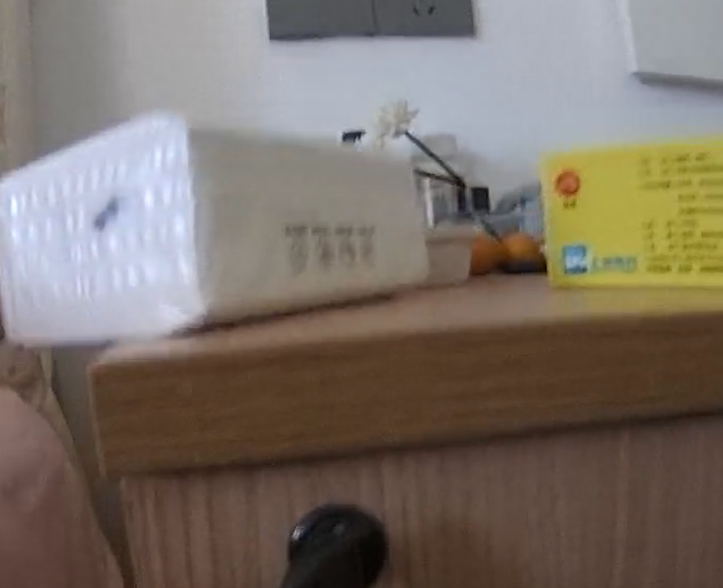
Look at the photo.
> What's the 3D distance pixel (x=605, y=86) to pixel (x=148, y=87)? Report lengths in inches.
15.6 in
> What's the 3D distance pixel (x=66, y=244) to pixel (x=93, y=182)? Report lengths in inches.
0.8 in
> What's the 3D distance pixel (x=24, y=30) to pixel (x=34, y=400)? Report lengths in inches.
11.1 in
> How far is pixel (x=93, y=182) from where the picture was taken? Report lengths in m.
0.212 m
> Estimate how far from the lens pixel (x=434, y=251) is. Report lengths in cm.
38.0 cm
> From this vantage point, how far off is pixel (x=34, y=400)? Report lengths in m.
0.487 m
